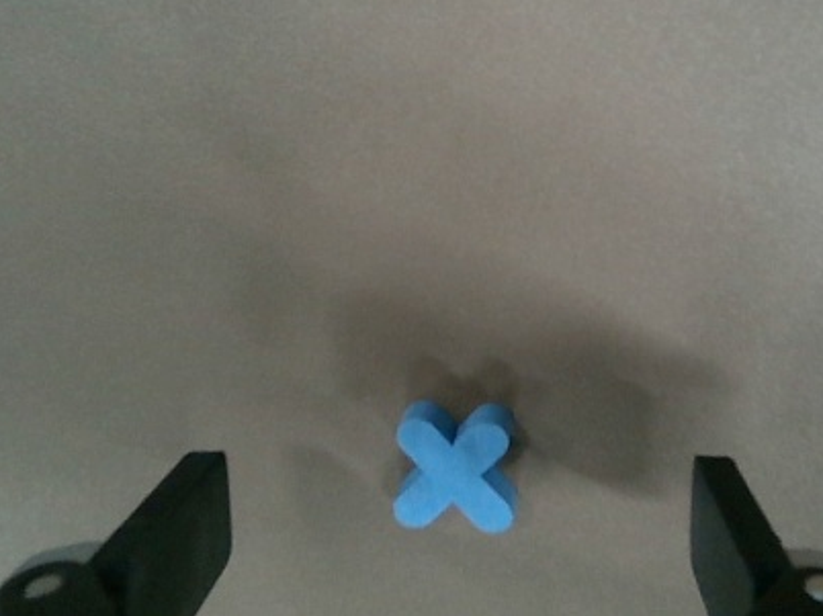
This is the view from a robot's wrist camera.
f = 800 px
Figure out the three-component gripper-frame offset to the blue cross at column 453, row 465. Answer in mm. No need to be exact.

left 1mm; up 11mm; back 8mm

